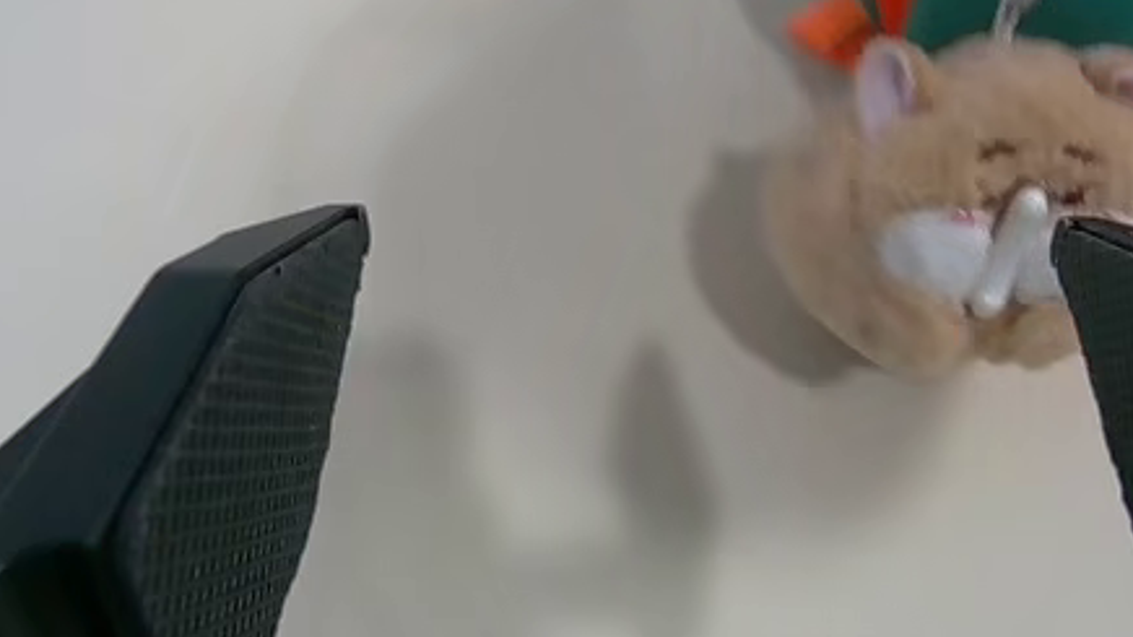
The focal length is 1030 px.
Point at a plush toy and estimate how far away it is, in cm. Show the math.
Position in the image: (916, 204)
Endpoints: (959, 43), (966, 360)
Size in pixels = sqrt((966 - 959)**2 + (360 - 43)**2) = 317 px
True size ~ 5.6 cm
Distance = focal length * true size / size in pixels = 1030 * 5.6 / 317 = 18.2 cm
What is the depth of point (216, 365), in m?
0.069
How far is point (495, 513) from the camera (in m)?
0.223
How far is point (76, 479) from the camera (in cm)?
6.0
